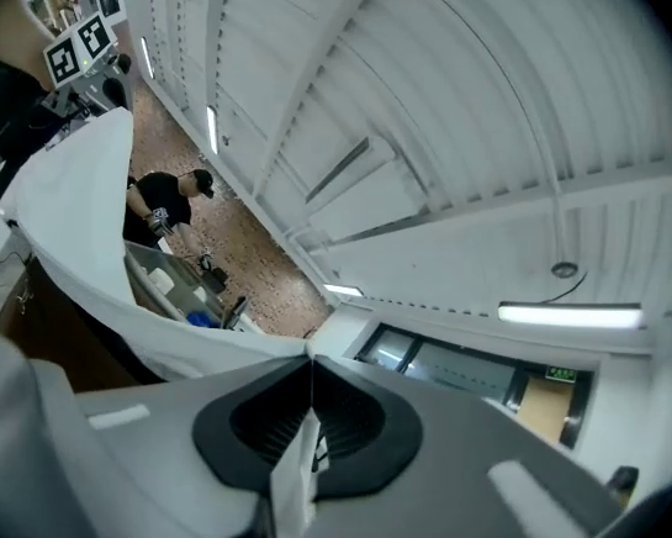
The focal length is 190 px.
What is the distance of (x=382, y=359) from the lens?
124.80 inches

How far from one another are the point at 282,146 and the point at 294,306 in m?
3.33

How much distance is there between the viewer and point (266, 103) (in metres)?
1.77

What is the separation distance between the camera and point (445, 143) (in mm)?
1158

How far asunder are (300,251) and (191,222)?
2.42m

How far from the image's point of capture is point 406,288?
2897mm

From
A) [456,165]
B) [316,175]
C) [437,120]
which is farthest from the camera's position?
[316,175]

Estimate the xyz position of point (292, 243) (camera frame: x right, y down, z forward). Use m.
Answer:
(-0.944, -0.559, 3.983)

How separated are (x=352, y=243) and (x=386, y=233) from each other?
659 millimetres

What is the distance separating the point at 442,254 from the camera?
6.467 feet

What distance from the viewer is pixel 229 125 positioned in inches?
97.63

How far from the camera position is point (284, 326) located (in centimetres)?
410.7

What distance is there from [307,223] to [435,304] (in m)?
2.33

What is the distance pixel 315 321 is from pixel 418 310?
2518 millimetres

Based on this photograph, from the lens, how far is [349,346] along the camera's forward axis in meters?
3.46

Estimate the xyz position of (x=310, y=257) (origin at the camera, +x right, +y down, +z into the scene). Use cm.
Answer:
(-57.5, -26.3, 410.6)

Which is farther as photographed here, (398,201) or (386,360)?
(386,360)

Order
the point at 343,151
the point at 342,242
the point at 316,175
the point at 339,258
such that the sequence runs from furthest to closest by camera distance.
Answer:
the point at 339,258 → the point at 342,242 → the point at 316,175 → the point at 343,151

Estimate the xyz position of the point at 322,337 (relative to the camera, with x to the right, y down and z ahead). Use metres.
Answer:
(-0.295, 1.589, 4.167)

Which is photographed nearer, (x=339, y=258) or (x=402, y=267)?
(x=402, y=267)

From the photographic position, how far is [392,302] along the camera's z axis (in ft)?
11.66

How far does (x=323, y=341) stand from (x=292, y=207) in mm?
2911

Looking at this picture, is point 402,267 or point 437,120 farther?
point 402,267
